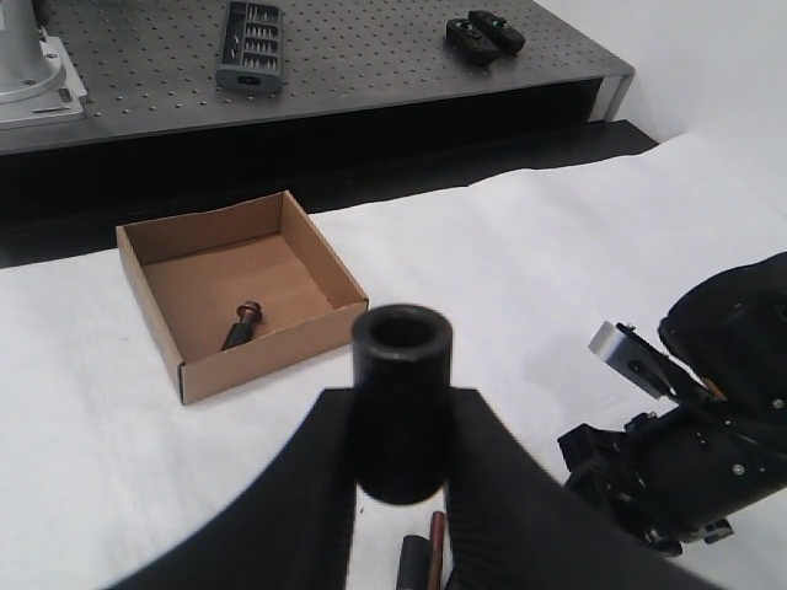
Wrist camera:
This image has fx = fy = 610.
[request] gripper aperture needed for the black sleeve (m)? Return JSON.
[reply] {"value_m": 0.017}
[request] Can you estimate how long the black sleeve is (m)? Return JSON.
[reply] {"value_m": 0.037}
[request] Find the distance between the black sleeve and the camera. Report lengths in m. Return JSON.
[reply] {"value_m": 0.100}
